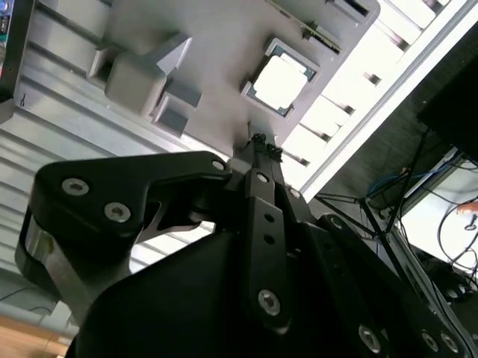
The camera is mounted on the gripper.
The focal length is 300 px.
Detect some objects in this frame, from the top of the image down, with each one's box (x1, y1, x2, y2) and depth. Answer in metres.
gray plastic block: [105, 53, 167, 116], 0.172 m
black monitor: [418, 57, 478, 163], 1.061 m

